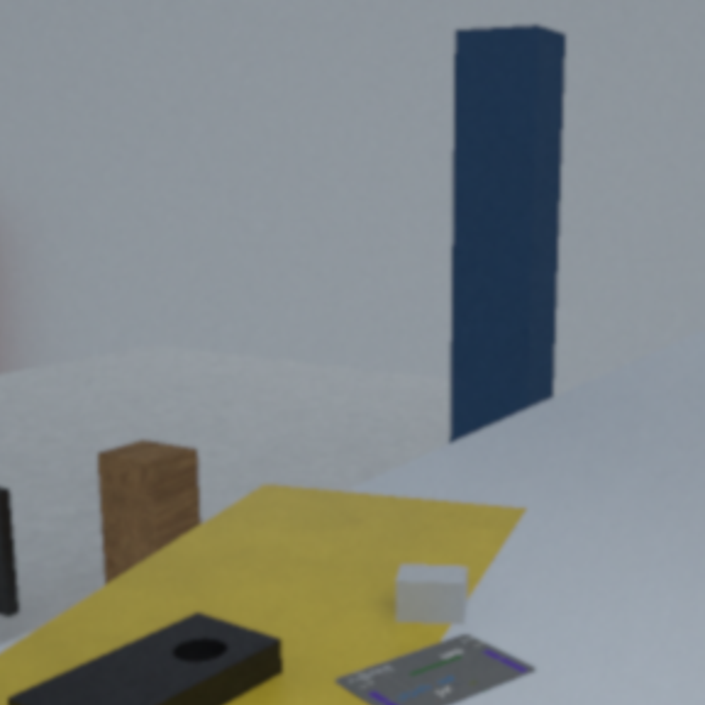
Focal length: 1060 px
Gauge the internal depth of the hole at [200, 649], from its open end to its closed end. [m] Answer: 0.008
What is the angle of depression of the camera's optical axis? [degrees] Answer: 9
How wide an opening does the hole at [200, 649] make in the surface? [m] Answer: 0.026
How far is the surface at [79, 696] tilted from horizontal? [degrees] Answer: 0
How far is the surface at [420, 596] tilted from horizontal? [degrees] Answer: 90
